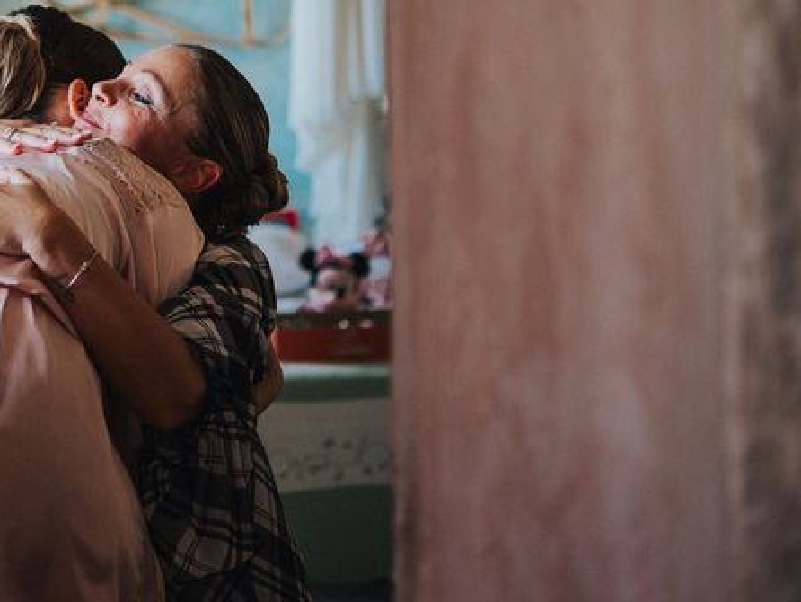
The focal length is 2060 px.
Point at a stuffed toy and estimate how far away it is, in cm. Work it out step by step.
Pixel: (334, 281)
Edges: (333, 311), (336, 252)
Size in the image = √((336 - 333)² + (311 - 252)²) = 59 px
True size ≈ 10.0 cm
Distance from the camera = focal length × true size / size in the image = 2060 × 10.0 / 59 = 349.2 cm
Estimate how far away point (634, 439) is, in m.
0.94
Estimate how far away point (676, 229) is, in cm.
92.7
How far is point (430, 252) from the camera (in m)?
1.02
